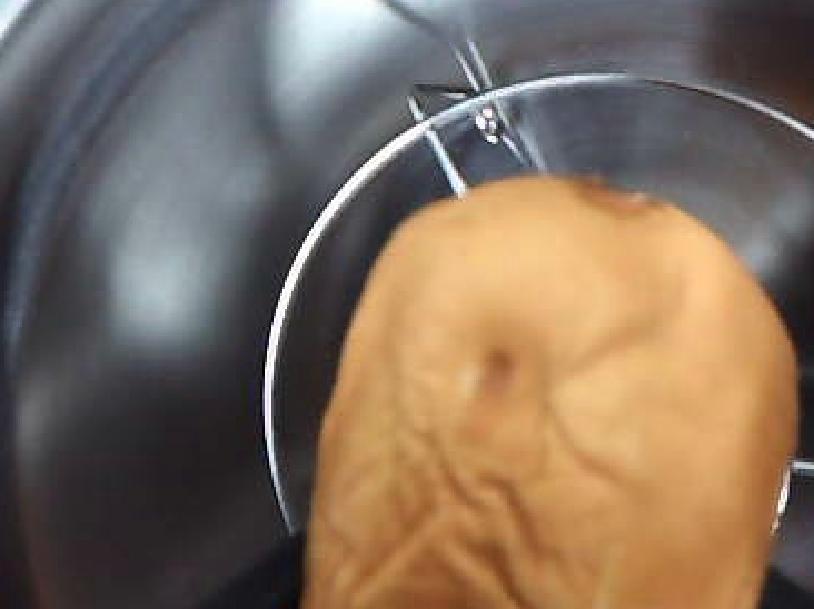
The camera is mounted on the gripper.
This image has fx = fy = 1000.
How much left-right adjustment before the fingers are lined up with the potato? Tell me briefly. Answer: Around 2 millimetres right.
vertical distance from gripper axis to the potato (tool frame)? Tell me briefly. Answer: Just 28 millimetres up.
